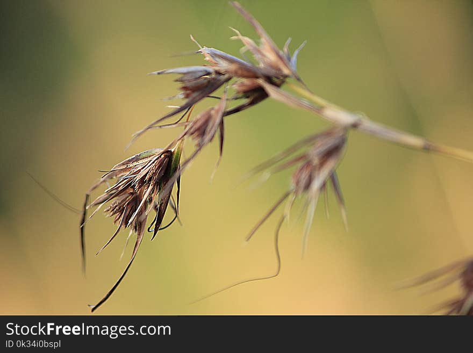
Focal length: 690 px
- Give me a length estimate for the dry seed pod at (x=135, y=197). Give it in cm.
- 4.8 centimeters
- Can you measure the dry seed pod at (x=135, y=197) to the feathery grass plume at (x=302, y=181) in cm?
- 5.6 centimeters
- Give the true size of the feathery grass plume at (x=302, y=181) along its longest axis. Give it in cm.
- 4.4 centimeters
- Which is farther away in this picture, the feathery grass plume at (x=302, y=181) or the dry seed pod at (x=135, y=197)?
- The dry seed pod
- What does the feathery grass plume at (x=302, y=181) measure across in cm?
- 1.8 centimeters
- Jaw opening for the dry seed pod at (x=135, y=197) in cm?
- 2.1 centimeters
